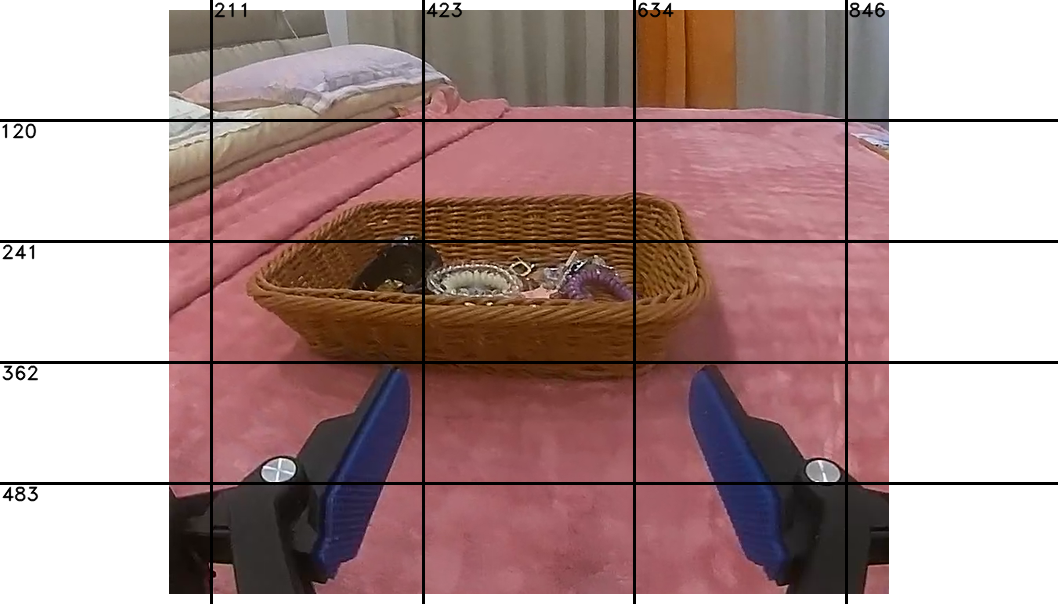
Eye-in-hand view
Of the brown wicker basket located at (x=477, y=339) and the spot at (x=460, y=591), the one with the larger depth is the brown wicker basket located at (x=477, y=339).
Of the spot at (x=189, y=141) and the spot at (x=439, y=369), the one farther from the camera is the spot at (x=189, y=141).
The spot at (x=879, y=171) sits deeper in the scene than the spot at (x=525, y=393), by 36.5 cm.
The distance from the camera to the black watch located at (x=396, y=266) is 34.1 cm.
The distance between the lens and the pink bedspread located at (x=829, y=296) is 32.0 cm.
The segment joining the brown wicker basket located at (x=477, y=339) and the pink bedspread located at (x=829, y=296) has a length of 26.5 cm.
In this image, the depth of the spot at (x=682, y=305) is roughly 22.4 cm.
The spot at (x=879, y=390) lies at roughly 22.6 cm from the camera.
